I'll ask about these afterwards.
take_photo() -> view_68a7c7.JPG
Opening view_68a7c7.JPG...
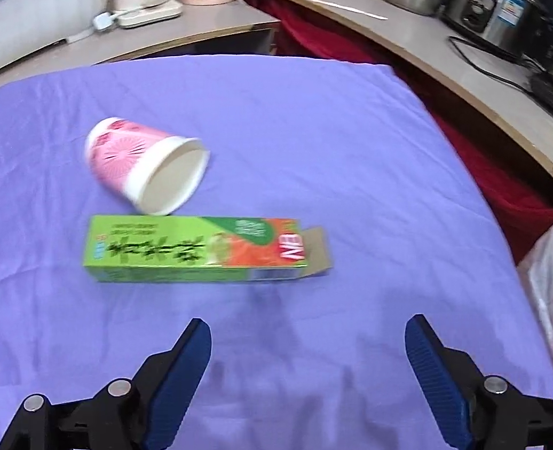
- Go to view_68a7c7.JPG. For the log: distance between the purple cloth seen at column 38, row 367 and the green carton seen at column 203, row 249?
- 145 mm.
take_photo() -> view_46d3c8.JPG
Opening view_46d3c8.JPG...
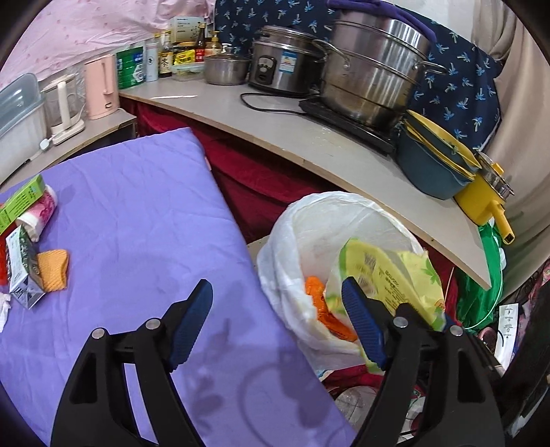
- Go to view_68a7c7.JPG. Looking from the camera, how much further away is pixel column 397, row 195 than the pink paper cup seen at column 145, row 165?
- 89 mm.
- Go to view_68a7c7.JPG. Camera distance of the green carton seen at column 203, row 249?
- 204 mm.
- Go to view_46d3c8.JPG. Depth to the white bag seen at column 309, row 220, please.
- 322 mm.
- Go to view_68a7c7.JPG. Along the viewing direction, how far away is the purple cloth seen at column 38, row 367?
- 162 mm.
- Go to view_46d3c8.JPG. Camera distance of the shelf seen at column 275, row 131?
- 424 mm.
